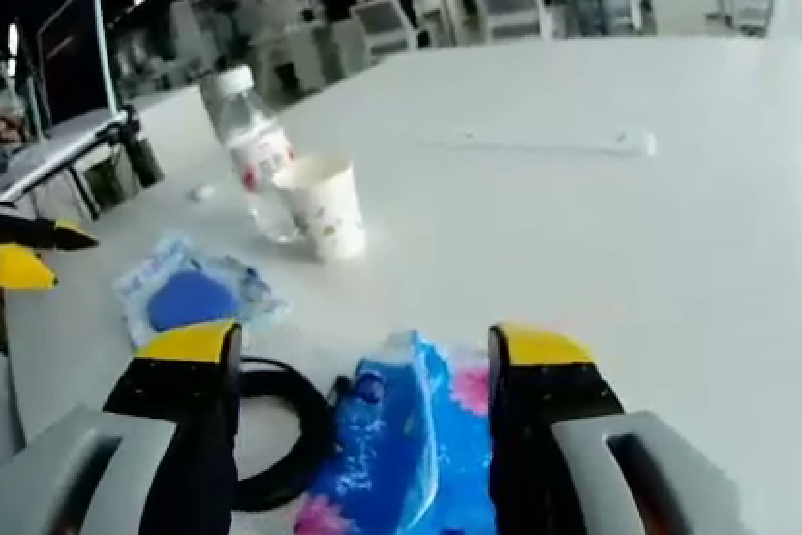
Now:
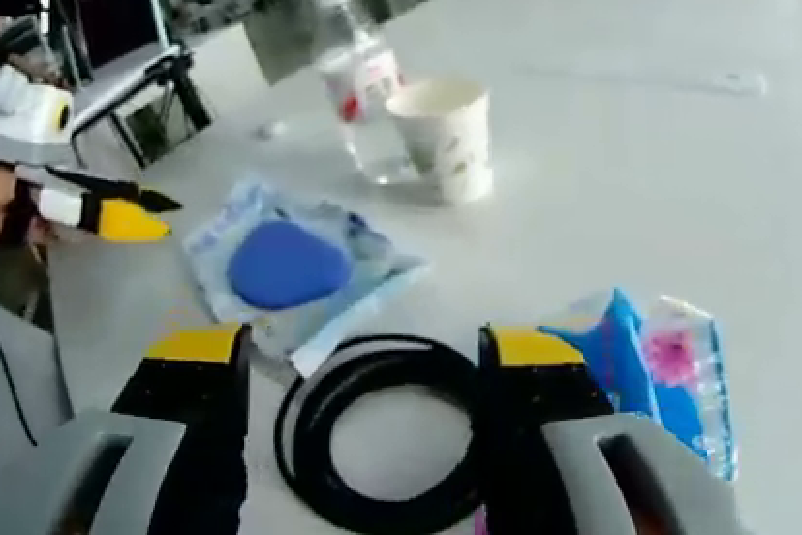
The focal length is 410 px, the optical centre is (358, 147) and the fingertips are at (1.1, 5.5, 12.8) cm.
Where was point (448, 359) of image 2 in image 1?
[294, 378]
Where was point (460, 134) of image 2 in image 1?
[324, 203]
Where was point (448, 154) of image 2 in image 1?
[317, 219]
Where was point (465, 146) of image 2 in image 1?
[332, 213]
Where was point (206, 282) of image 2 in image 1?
[130, 316]
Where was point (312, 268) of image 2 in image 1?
[211, 308]
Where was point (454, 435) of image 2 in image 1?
[290, 435]
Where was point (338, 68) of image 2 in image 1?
[240, 145]
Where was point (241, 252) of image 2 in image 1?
[159, 294]
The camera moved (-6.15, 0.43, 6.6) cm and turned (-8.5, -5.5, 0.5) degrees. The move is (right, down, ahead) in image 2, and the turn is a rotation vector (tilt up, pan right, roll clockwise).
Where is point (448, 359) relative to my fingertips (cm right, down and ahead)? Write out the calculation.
Match in image 1: (294, 378)
Lens distortion: too large to triangulate
Depth by eye ≈ 17.9 cm
Right of the camera ≈ 4.4 cm
Down from the camera ≈ 10.4 cm
From the fingertips = (right, down, depth) - fingertips = (4.4, 10.4, 17.9) - (1.1, 5.5, 12.8) = (3.3, 4.9, 5.1) cm
Between the fingers? no
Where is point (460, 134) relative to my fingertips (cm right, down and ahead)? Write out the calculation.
Match in image 1: (324, 203)
Lens distortion: small
Without the rotation = (324, 203) rotated by (8.5, 5.5, -0.5) degrees = (364, 142)
Shift in x = 364 - 460 = -96 px
Pixels from centre = 364 - 358 = 6 px
Depth = (focal length × move right - pixels from centre × move ahead) / shift = (410 × (-6.15) - 6 × 6.6) / (-96) = (-2521.5 - 39.6) / (-96) = -2561.1 / (-96) = 26.7 cm
Right of the camera = (x - centre x) × depth / focal length = (460 - 358) × 26.7 / 410 = 6.6 cm
Down from the camera = (y - centre y) × depth / focal length = (134 - 147) × 26.7 / 410 = -0.8 cm
From the fingertips = (right, down, depth) - fingertips = (6.6, -0.8, 26.7) - (1.1, 5.5, 12.8) = (5.5, -6.3, 13.9) cm
Between the fingers? no
